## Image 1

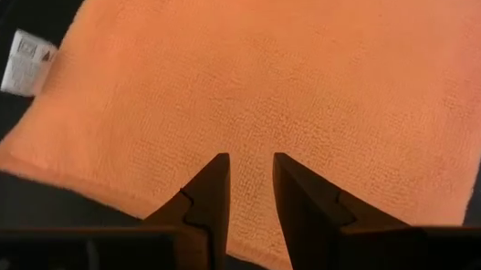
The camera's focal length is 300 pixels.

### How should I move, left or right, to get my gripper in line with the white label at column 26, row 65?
Easy: left.

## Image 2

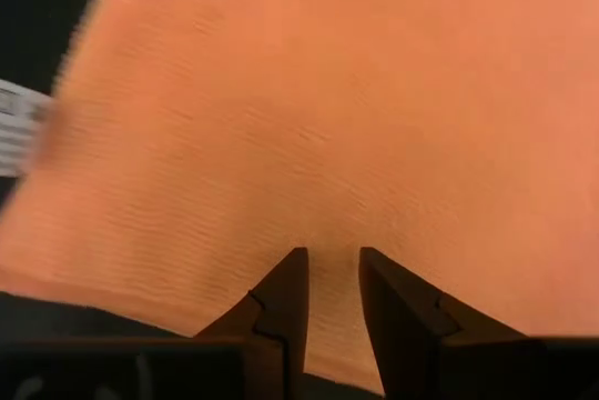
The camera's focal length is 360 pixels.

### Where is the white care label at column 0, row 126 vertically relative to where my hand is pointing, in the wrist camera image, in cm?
4.1 cm up in the wrist view.

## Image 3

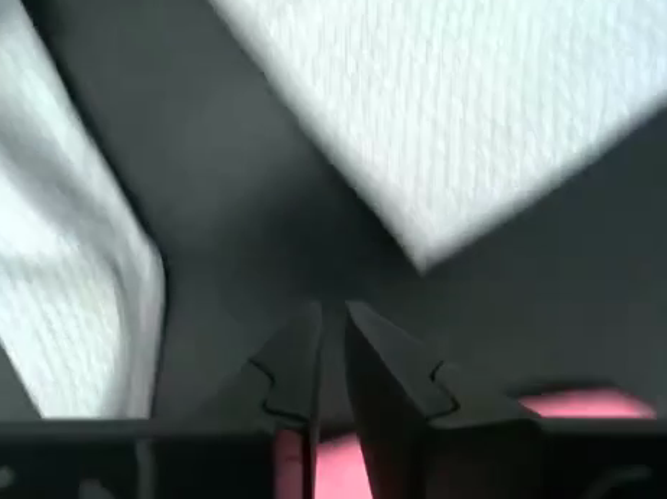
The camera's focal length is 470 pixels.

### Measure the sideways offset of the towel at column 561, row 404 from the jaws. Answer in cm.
Best guess: 9.1 cm right.

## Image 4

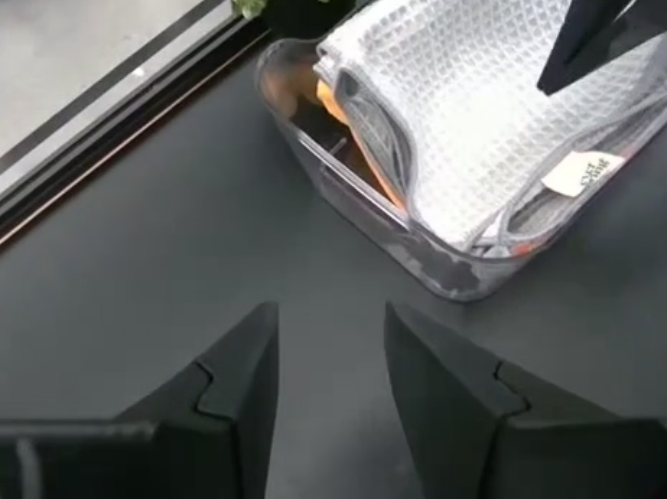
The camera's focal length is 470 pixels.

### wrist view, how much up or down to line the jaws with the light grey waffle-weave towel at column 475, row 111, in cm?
Offset is 3.5 cm up.

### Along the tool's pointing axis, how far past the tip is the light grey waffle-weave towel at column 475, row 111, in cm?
That'd be 19.2 cm.

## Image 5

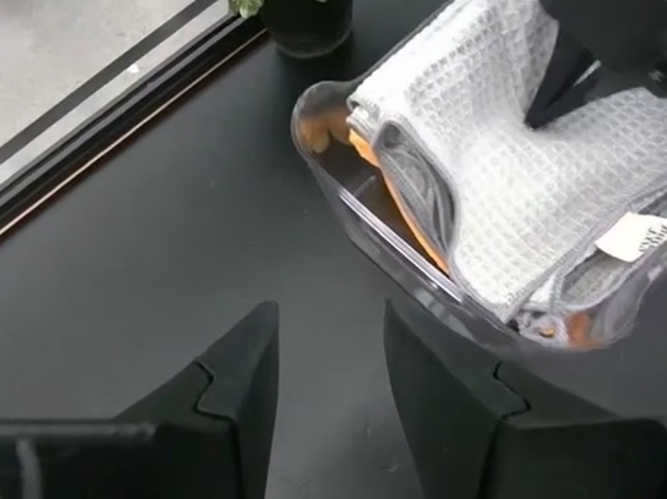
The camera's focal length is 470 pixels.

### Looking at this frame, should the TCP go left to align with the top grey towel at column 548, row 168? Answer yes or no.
No

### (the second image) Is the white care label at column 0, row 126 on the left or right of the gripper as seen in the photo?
Left, judging by the image.

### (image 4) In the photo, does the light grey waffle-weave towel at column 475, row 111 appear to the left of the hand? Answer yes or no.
No

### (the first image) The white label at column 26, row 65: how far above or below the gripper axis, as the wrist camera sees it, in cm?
Nudge it 3.3 cm up.

